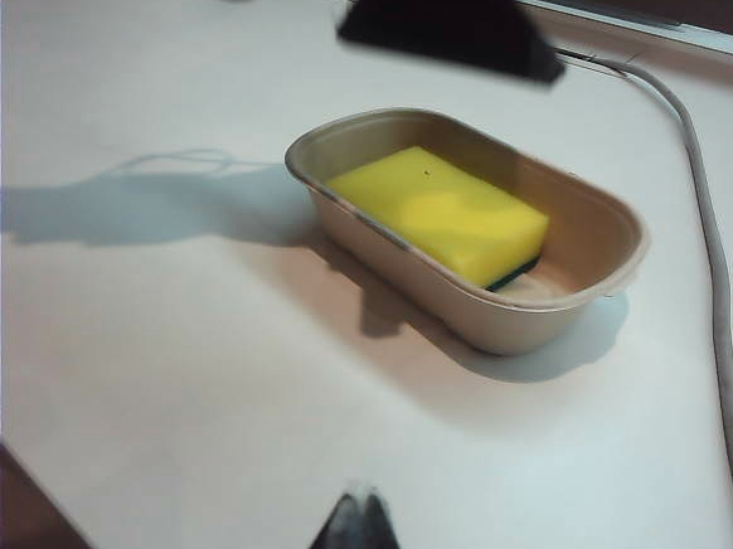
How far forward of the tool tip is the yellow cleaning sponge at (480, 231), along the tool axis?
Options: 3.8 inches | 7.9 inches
7.9 inches
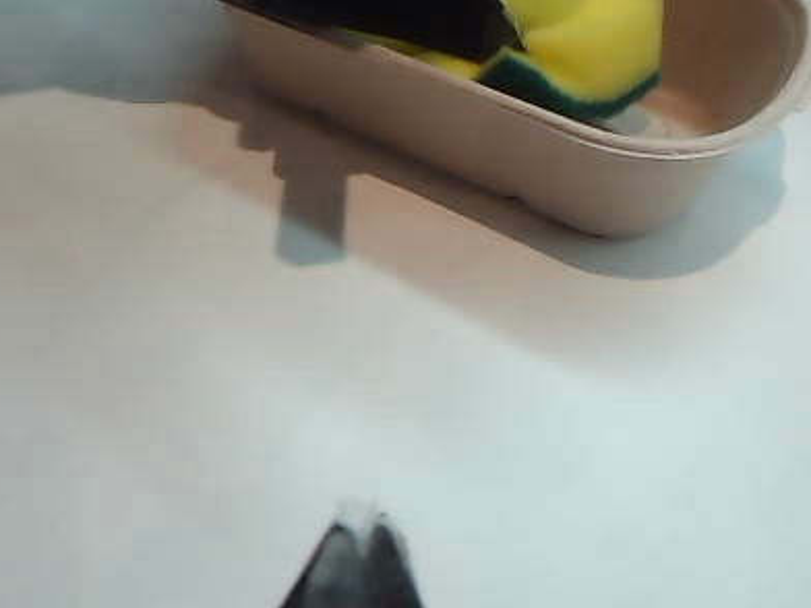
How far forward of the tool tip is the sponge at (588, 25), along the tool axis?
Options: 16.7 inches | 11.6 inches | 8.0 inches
8.0 inches
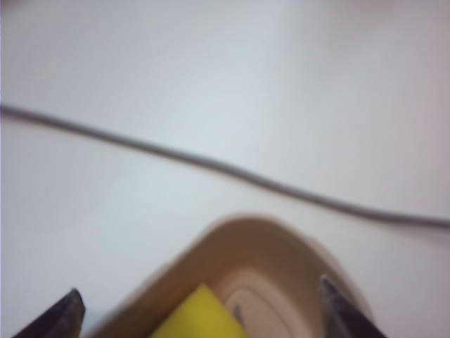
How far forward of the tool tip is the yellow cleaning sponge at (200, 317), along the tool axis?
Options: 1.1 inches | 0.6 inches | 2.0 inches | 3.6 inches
2.0 inches
